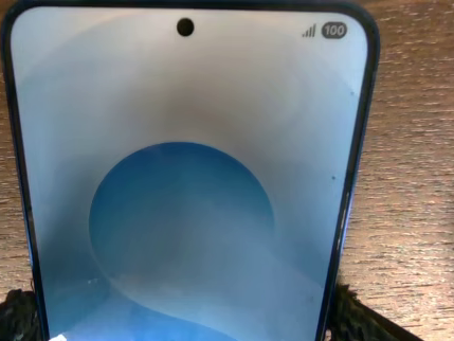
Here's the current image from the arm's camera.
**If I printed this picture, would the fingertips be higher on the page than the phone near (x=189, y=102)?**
no

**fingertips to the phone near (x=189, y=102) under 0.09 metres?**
yes

